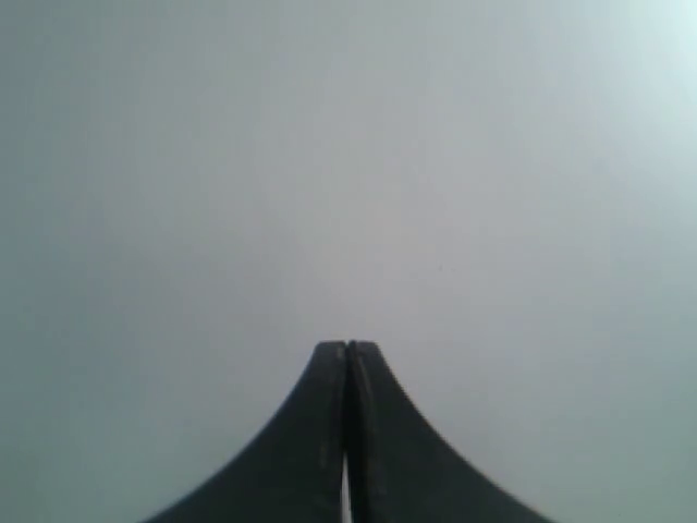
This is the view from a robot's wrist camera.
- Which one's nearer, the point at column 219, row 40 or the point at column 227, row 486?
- The point at column 227, row 486.
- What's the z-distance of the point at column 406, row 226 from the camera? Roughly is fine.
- 37 cm.
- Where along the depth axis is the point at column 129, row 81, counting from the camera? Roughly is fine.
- 37 cm.
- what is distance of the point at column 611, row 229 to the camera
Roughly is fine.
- 38 cm.
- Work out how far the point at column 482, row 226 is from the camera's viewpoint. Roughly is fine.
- 38 cm.
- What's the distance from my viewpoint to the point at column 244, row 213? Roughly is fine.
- 36 cm.
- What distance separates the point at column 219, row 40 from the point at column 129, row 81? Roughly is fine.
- 7 cm.
